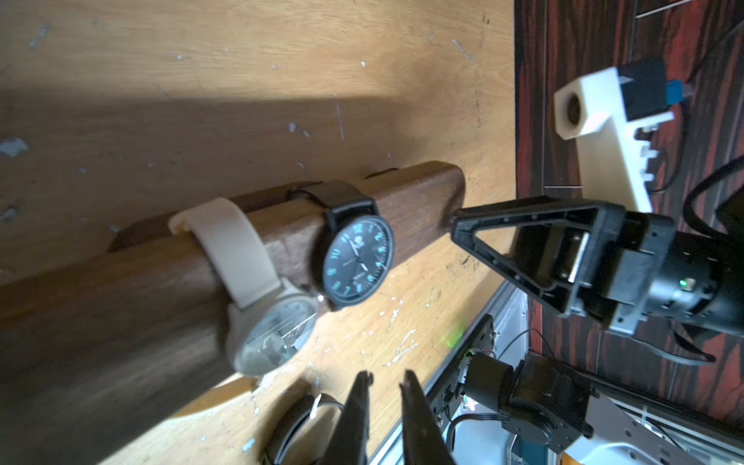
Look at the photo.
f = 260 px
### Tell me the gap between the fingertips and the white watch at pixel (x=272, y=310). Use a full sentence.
From the end effector fingertips to the white watch at pixel (x=272, y=310) it is 0.046 metres.

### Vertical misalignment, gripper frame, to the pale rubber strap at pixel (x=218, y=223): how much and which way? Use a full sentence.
In the tool frame, the up-or-down offset from the tool line to the pale rubber strap at pixel (x=218, y=223) is 0.055 metres up.

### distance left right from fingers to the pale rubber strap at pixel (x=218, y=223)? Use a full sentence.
Taken left-right from the claw, the pale rubber strap at pixel (x=218, y=223) is located 0.049 metres to the left.

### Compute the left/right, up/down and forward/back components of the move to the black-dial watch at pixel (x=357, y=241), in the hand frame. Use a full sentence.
For the jaws to reach the black-dial watch at pixel (x=357, y=241), they need to travel 0.009 metres to the left, 0.038 metres up and 0.032 metres forward.

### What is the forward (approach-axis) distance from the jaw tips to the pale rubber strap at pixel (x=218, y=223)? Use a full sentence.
The approach-axis offset between the TCP and the pale rubber strap at pixel (x=218, y=223) is 0.010 metres.

